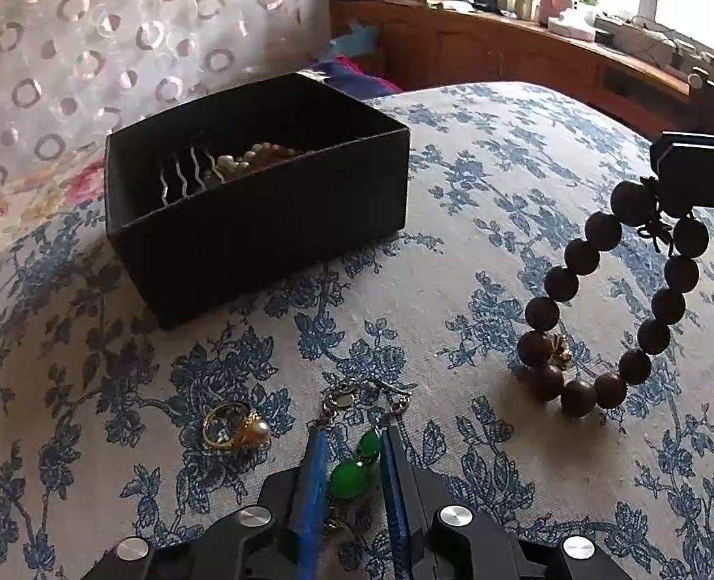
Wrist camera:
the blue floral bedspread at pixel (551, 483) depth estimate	4.4 inches.
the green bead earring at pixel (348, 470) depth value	4.4 inches.
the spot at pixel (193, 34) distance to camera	61.7 inches.
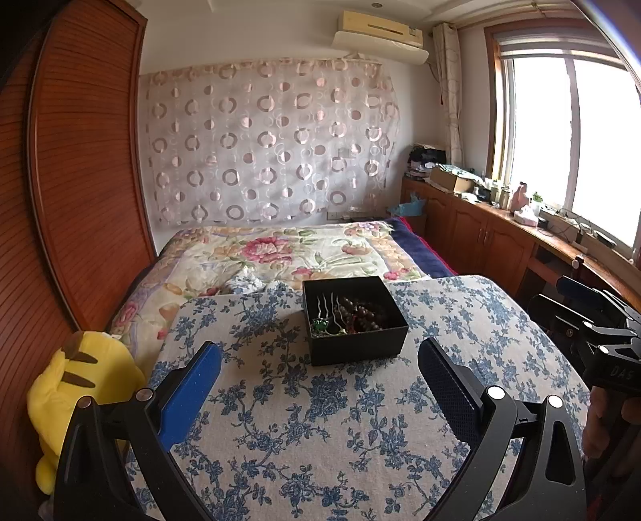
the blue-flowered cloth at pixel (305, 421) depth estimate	9.5 inches.
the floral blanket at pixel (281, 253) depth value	48.3 inches.
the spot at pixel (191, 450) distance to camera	7.5 inches.
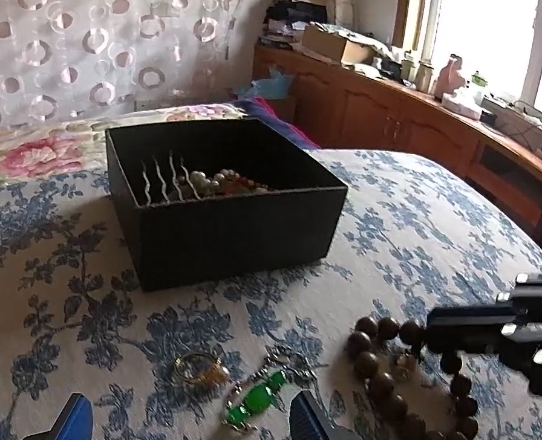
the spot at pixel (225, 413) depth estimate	5.7 inches.
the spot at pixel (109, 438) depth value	4.8 inches.
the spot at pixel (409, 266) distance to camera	10.8 inches.
